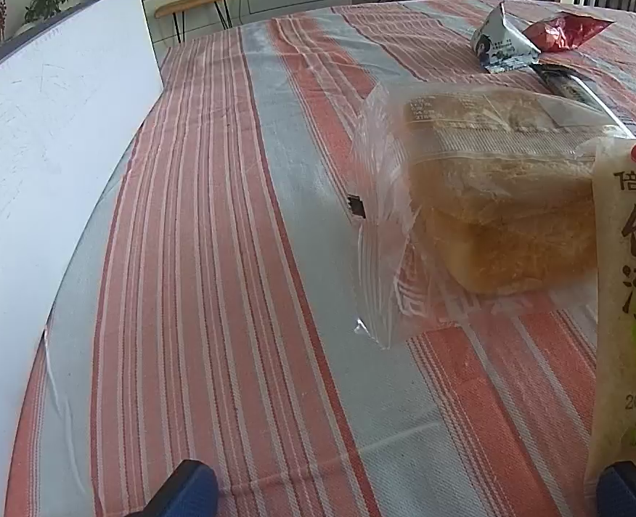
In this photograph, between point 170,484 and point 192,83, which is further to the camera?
point 192,83

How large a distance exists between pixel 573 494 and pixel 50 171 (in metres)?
0.238

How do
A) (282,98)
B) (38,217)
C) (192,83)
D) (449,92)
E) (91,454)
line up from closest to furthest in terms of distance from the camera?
1. (91,454)
2. (449,92)
3. (38,217)
4. (282,98)
5. (192,83)

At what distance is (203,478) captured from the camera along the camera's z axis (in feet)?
0.331

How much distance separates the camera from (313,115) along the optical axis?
253mm

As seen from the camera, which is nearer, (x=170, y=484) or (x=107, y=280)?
(x=170, y=484)

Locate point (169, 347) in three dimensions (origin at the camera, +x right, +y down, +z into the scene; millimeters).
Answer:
(-52, 28, 147)

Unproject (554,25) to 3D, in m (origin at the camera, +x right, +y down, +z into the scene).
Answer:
(0.189, -0.215, 0.313)

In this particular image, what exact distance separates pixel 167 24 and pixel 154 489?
2687 mm

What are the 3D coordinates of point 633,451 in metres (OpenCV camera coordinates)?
(0.077, 0.046, 0.083)

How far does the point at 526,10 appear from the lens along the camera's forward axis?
448 millimetres

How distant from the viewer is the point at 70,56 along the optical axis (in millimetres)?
195

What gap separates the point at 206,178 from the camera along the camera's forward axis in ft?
0.724

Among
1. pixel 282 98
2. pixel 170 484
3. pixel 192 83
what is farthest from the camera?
pixel 192 83

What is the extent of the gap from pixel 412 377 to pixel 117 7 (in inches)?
11.47

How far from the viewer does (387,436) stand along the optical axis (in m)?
0.112

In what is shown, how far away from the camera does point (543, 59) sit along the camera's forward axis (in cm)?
30.6

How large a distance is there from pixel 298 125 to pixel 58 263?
0.145m

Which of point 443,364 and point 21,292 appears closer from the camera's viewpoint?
point 443,364

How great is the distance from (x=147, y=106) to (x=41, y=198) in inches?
6.08

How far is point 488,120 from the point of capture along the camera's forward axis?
134 mm

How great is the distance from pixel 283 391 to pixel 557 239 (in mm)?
94

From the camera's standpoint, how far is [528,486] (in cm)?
9.4
